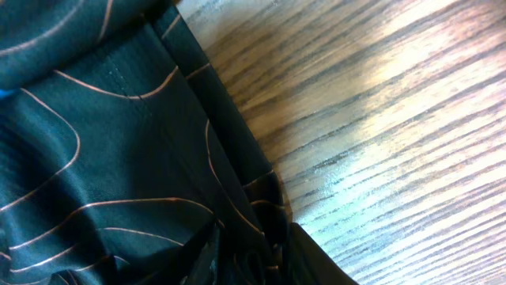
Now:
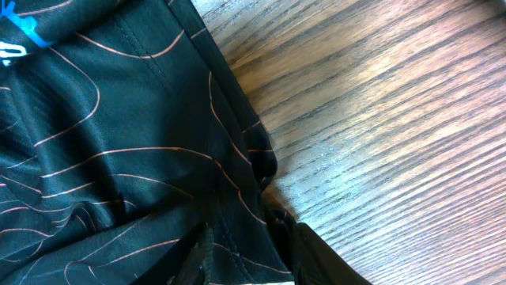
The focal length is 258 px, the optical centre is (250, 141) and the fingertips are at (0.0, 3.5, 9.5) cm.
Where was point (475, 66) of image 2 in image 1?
out of view
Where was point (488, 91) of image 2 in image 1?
out of view
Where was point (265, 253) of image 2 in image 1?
out of view
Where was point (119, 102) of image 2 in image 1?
[103, 149]
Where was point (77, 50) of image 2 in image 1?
[52, 89]
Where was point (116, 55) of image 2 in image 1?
[100, 94]
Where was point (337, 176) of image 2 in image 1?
[362, 225]
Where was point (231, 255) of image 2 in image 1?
out of view
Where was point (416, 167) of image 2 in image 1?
[452, 215]
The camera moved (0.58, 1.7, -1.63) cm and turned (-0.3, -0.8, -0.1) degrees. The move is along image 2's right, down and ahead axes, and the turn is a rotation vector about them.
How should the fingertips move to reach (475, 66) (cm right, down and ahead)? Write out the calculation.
Match in image 1: out of view, so can't triangulate
Depth ≈ 9.8 cm
Right of the camera = (x - centre x) × depth / focal length = (475 - 250) × 9.8 / 258 = 8.5 cm
Down from the camera = (y - centre y) × depth / focal length = (66 - 141) × 9.8 / 258 = -2.8 cm
Offset = (right, down, depth) - fingertips = (8.5, -2.8, 9.8) - (0.0, 3.5, 9.5) = (8.5, -6.3, 0.3) cm
Would closing now pinch that exact spot? no
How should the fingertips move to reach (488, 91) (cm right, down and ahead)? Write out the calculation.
Match in image 1: out of view, so can't triangulate
Depth ≈ 10.2 cm
Right of the camera = (x - centre x) × depth / focal length = (488 - 250) × 10.2 / 258 = 9.4 cm
Down from the camera = (y - centre y) × depth / focal length = (91 - 141) × 10.2 / 258 = -2.0 cm
Offset = (right, down, depth) - fingertips = (9.4, -2.0, 10.2) - (0.0, 3.5, 9.5) = (9.4, -5.5, 0.7) cm
Would closing now pinch that exact spot? no
